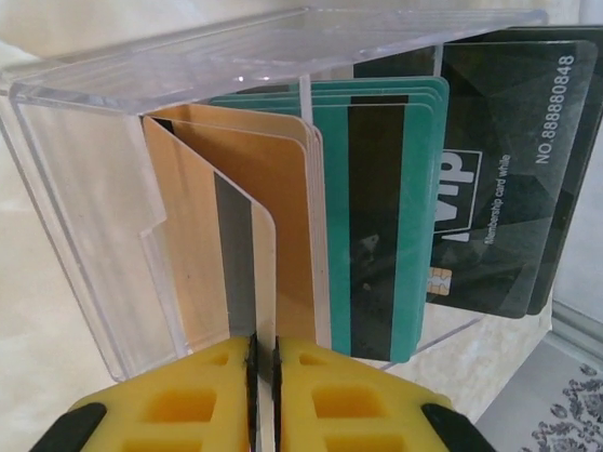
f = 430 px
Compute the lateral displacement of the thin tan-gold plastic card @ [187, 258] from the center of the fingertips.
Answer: left by 2.0 centimeters
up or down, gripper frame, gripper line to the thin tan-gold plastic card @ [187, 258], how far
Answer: up by 1.1 centimeters
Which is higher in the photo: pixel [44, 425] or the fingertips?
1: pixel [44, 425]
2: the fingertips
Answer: 2
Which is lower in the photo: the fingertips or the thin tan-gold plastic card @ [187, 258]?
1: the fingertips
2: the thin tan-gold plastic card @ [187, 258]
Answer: 1
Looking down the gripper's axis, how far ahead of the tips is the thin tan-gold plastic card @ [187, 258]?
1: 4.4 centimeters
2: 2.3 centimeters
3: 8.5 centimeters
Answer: 2
